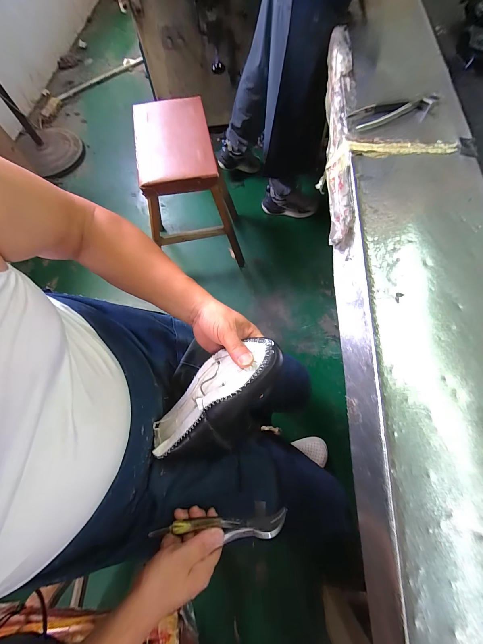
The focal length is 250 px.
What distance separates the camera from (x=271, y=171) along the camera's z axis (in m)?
1.164

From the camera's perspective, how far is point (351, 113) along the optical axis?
1.578ft

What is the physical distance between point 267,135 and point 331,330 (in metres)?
0.863

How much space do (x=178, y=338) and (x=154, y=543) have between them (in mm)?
303

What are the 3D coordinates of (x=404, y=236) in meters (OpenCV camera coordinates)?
(0.256, -0.133, 0.386)

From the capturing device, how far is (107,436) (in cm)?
28.0

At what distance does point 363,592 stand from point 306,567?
15.7 cm

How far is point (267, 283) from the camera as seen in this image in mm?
1140

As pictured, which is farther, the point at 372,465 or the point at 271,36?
the point at 271,36

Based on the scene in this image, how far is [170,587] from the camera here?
28.3cm

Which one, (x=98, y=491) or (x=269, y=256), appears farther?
(x=269, y=256)

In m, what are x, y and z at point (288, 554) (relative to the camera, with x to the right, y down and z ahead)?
(0.148, 0.731, 0.778)

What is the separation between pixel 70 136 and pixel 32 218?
1701 mm

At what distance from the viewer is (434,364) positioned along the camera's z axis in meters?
0.313

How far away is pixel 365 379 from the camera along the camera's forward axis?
1.047ft

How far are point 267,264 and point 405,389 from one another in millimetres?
938

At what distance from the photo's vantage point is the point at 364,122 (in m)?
0.478

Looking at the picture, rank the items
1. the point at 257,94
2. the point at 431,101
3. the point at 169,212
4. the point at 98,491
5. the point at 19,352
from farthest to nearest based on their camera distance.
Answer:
1. the point at 169,212
2. the point at 257,94
3. the point at 431,101
4. the point at 98,491
5. the point at 19,352

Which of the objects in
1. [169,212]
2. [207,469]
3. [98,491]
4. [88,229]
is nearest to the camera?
[98,491]

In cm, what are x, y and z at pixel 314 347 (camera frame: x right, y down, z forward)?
(30.1, 10.7, 101.7)

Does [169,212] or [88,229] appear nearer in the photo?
[88,229]

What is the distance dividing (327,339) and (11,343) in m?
0.981

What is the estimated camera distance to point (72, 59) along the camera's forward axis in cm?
184.4
